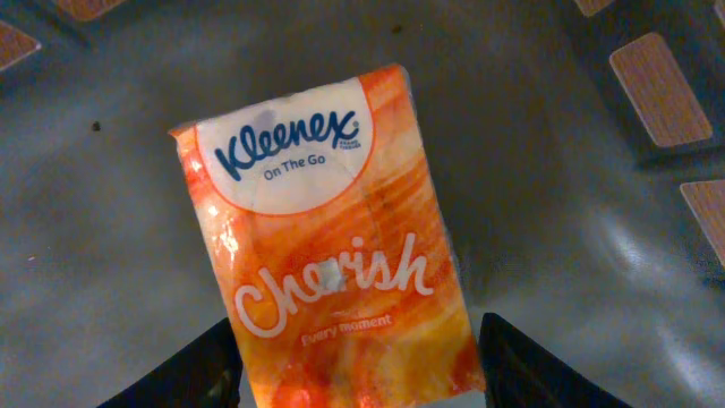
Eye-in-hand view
Along the camera's viewing axis, point column 699, row 383 is 10.5 centimeters out.
Along the camera's viewing axis, point column 349, row 62 is 10.3 centimeters out.
Along the camera's viewing axis, point column 313, row 286 is 7.8 centimeters out.
Along the camera's viewing axis, point column 85, row 390 is 10.6 centimeters out.
Along the camera's viewing axis, point column 412, row 204 is 7.8 centimeters out.
Along the camera's viewing axis, point column 539, row 365 is 6.7 centimeters out.
